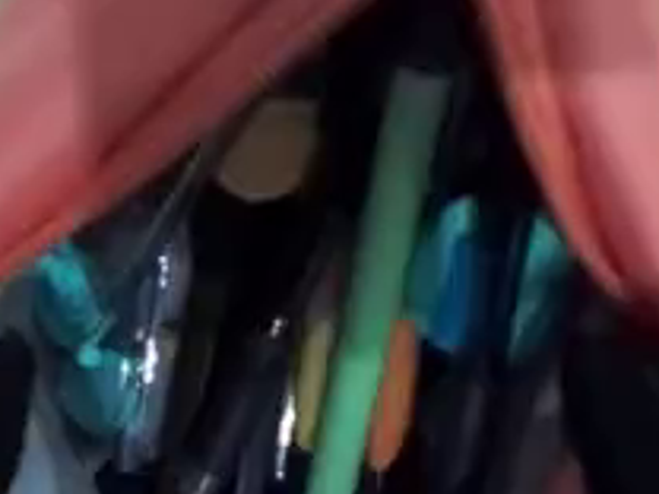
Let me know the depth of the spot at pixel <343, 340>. 22.2 centimetres
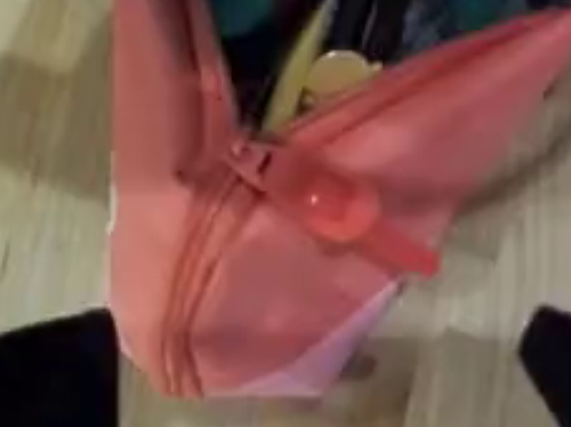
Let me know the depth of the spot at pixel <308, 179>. 23.9 centimetres
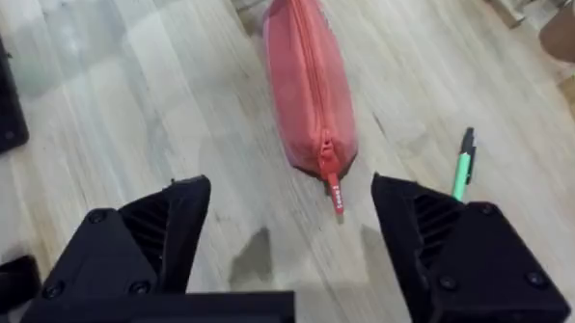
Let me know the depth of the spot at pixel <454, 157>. 39.1 centimetres
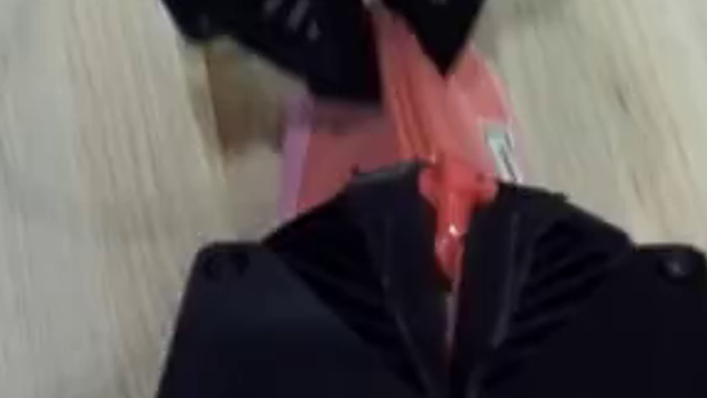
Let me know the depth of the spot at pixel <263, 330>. 13.8 centimetres
